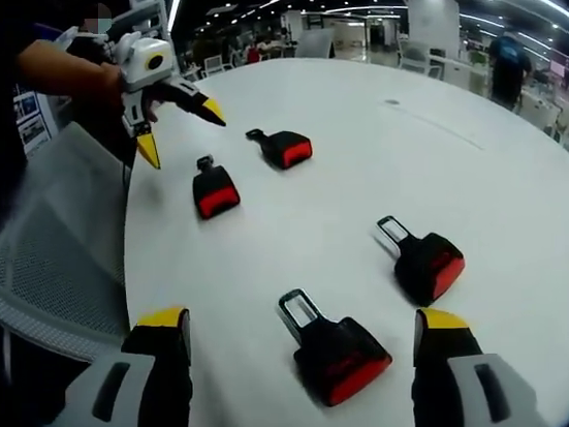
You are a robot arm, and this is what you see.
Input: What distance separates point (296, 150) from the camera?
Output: Maybe 28.1 centimeters.
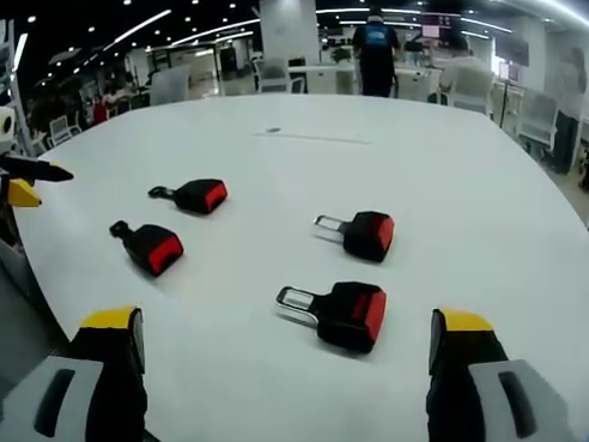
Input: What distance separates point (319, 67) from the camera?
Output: Maybe 282.0 centimeters.
